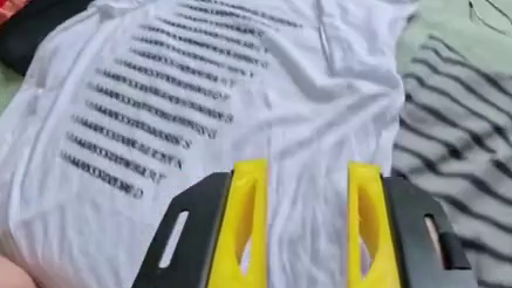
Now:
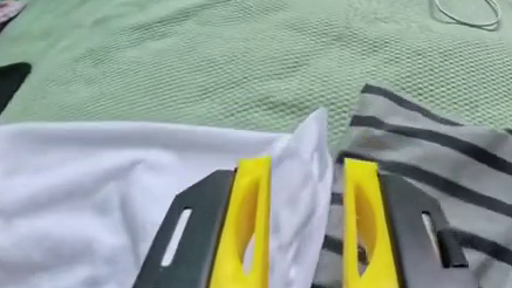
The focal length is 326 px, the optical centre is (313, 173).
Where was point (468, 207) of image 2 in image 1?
[481, 103]
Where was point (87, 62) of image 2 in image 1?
out of view
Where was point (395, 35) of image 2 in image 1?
[445, 22]
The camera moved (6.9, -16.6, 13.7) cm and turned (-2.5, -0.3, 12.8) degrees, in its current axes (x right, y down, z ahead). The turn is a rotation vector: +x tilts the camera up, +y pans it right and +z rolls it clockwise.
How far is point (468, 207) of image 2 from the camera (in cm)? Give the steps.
Match in image 1: (481, 103)
Lens distortion: too large to triangulate
Estimated depth: about 21.4 cm
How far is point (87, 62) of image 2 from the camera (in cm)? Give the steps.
Match in image 1: out of view, so can't triangulate
Estimated depth: about 35.9 cm
